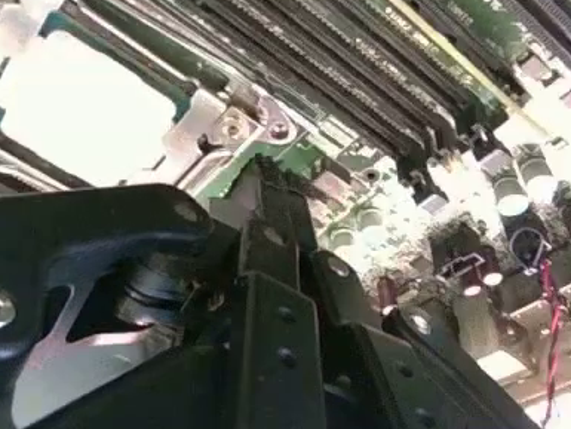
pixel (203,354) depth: 8.4cm
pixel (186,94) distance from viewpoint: 15.7cm
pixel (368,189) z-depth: 18.5cm
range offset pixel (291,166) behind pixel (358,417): 9.2cm
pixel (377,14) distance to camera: 14.4cm
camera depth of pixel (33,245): 8.0cm
